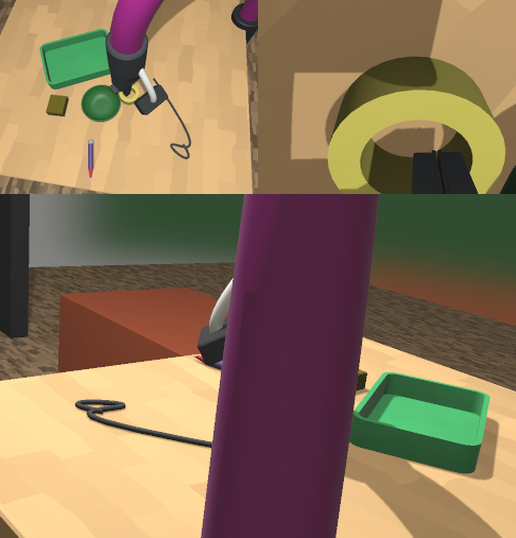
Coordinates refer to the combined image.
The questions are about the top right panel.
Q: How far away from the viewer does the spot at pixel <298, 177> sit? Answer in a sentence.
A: Along the camera's viewing axis, the spot at pixel <298, 177> is 4.5 in out.
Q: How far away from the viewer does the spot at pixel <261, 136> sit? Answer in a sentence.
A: Along the camera's viewing axis, the spot at pixel <261, 136> is 4.0 in out.
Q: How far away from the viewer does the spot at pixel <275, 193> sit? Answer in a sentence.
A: Along the camera's viewing axis, the spot at pixel <275, 193> is 4.7 in out.
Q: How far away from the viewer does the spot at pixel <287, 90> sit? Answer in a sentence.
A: Along the camera's viewing axis, the spot at pixel <287, 90> is 3.6 in out.
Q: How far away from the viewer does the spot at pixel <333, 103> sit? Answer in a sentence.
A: Along the camera's viewing axis, the spot at pixel <333, 103> is 3.7 in out.
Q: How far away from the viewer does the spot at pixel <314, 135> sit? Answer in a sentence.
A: Along the camera's viewing axis, the spot at pixel <314, 135> is 4.0 in out.
